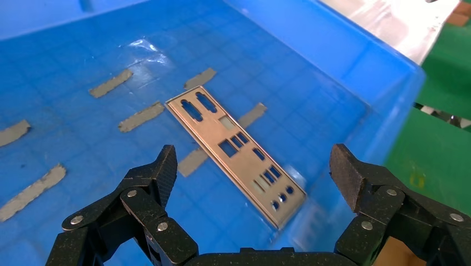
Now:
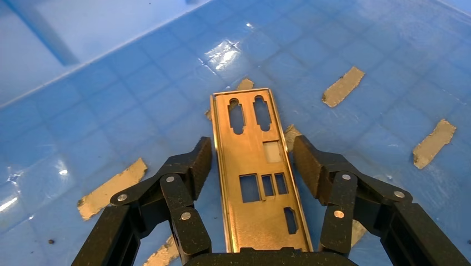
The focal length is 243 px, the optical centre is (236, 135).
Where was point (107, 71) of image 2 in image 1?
out of view
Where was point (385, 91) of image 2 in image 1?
[228, 84]
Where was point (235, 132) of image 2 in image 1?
moved
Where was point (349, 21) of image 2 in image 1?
[212, 39]
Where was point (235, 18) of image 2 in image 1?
[126, 26]
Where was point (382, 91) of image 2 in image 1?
[226, 84]
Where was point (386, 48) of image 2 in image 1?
[234, 58]
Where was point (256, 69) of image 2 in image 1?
[138, 63]
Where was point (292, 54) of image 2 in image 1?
[167, 56]
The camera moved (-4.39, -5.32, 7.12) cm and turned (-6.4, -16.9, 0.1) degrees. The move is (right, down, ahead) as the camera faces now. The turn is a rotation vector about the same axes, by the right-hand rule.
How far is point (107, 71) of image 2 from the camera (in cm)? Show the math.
Match in image 1: out of view, so can't triangulate
Estimated depth ≈ 20.8 cm
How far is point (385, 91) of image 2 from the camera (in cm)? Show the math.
Match in image 1: (228, 84)
Lens distortion: small
Without the rotation = (228, 84) rotated by (6.4, 16.9, -0.1) degrees = (302, 52)
Disparity in x = 302 - 385 = -83 px
Pixels from centre = 302 - 236 = 66 px
Depth = (focal length · move right - pixels from centre · move ahead) / disparity = (243 · (-4.39) - 66 · 7.12) / (-83) = (-1066.77 - 469.92) / (-83) = -1536.69 / (-83) = 18.5 cm
